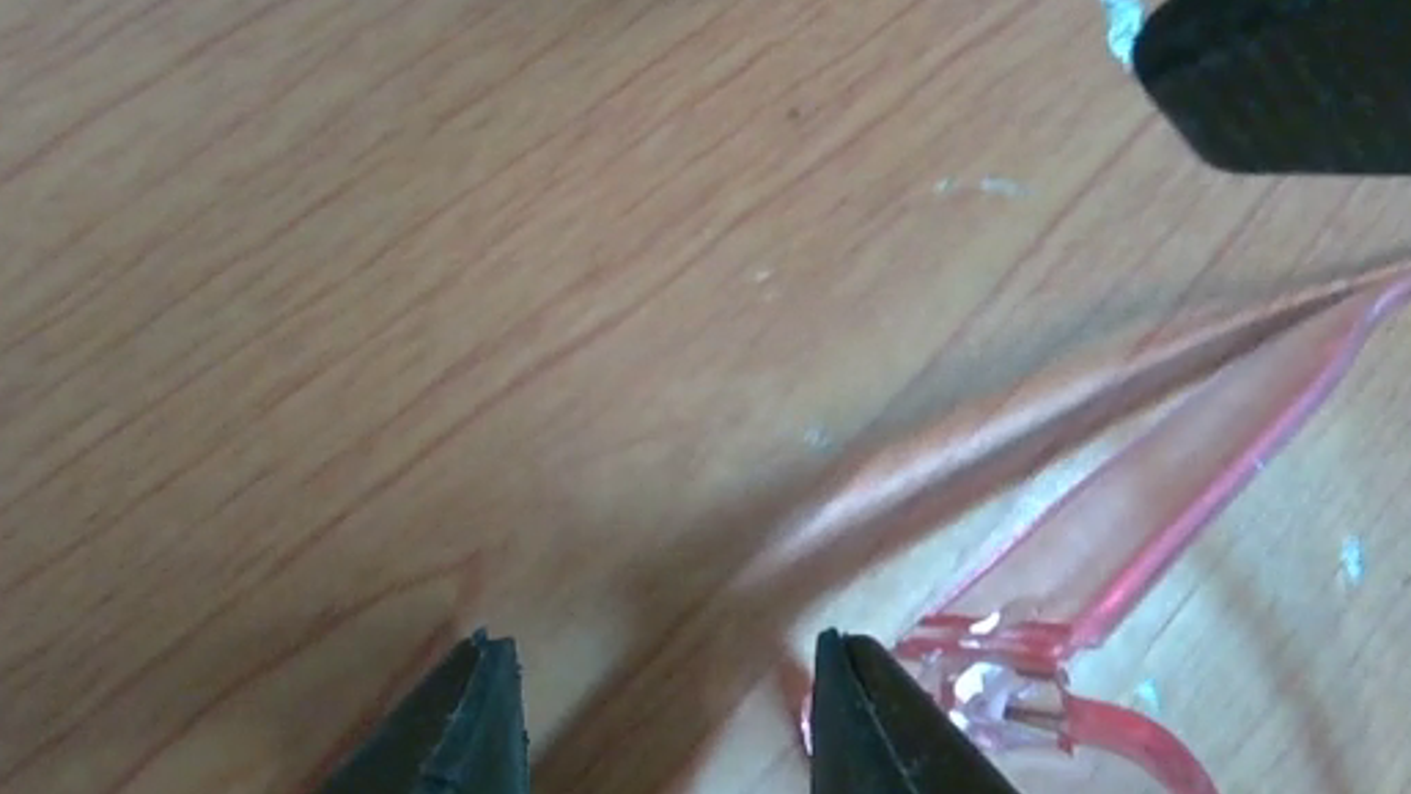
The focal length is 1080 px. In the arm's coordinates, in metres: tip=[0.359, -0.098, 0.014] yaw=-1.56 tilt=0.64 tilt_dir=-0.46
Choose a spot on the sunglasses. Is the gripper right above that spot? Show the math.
Sunglasses: pixel (1011, 663)
Spot straight below the gripper: (638, 681)
Error right in the picture ≈ 0.043 m
Error up in the picture ≈ -0.001 m
Picture right, in the arm's axes = (cos(yaw), sin(yaw)) = (cos(-1.56), sin(-1.56)) = (0.011, -1.000)
Picture up, in the arm's axes = (-sin(yaw), cos(yaw)) = (1.000, 0.011)
Move = error right × picture right + error up × picture up = 0.043 × (0.011, -1.000) + (-0.001) × (1.000, 0.011) = (-0.001, -0.043) m
Goal = tip + move = (0.359, -0.098) + (-0.001, -0.043) = (0.358, -0.141) m
Length of the move = √((-0.001)² + (-0.043)²) = 0.043 m
Lined up (within 0.02 m)? 0.043 ≥ 0.02, so no
